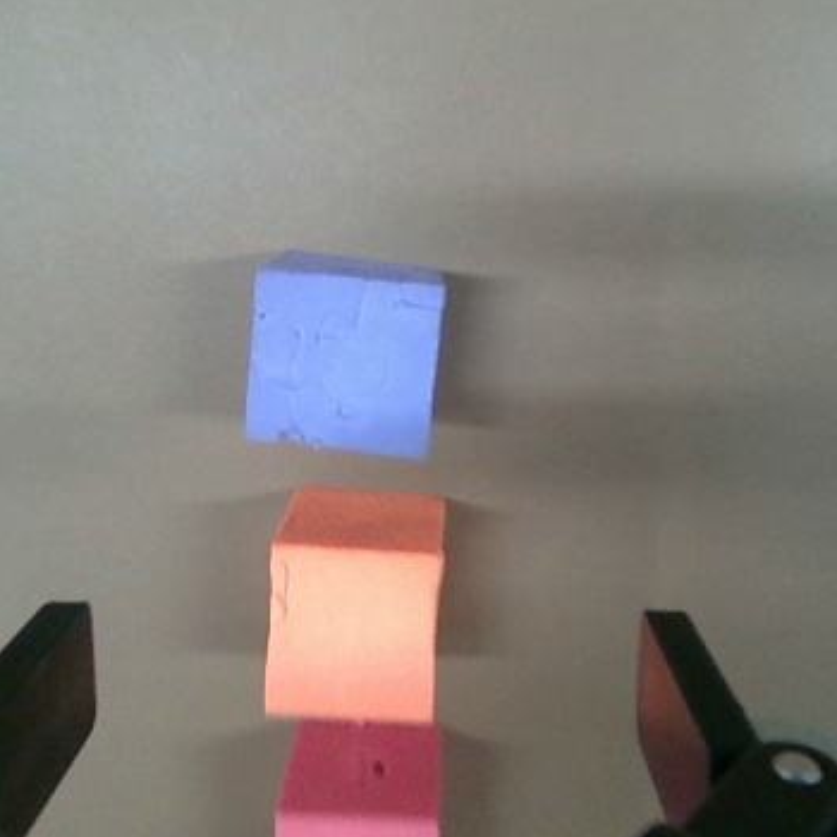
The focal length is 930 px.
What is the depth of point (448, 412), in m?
0.368
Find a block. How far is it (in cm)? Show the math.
Pixel: (347, 331)
Endpoints: (252, 344), (436, 363)
Apparent size = √((436 - 252)² + (363 - 344)²) = 185 px
Actual size ≈ 6.0 cm
Depth = focal length × actual size / apparent size = 930 × 6.0 / 185 = 30.2 cm
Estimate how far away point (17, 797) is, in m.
0.124
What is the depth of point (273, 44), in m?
0.347
